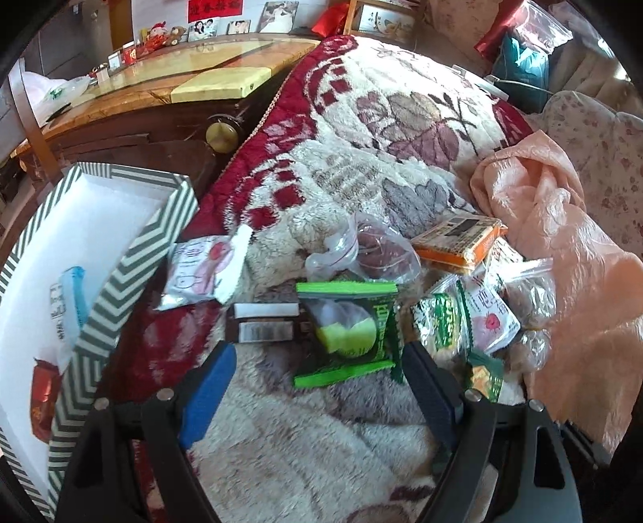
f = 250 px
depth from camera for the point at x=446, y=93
11.3 in
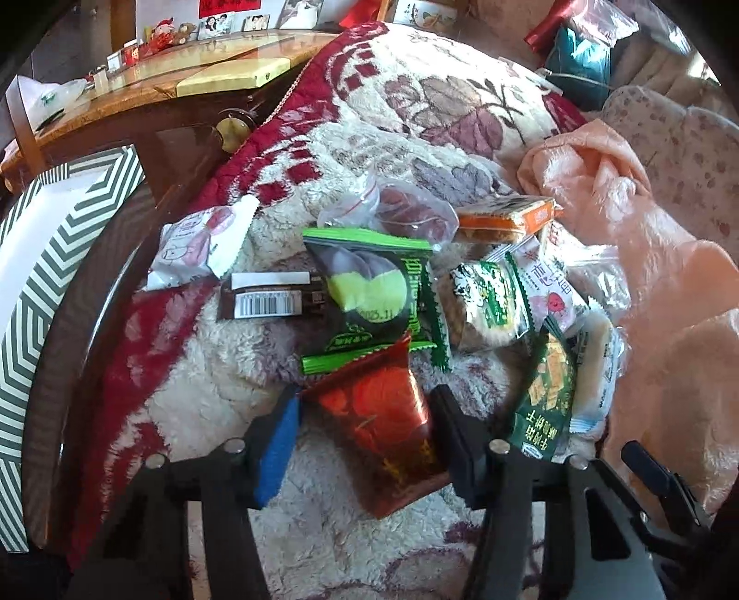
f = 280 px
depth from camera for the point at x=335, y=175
8.0 in
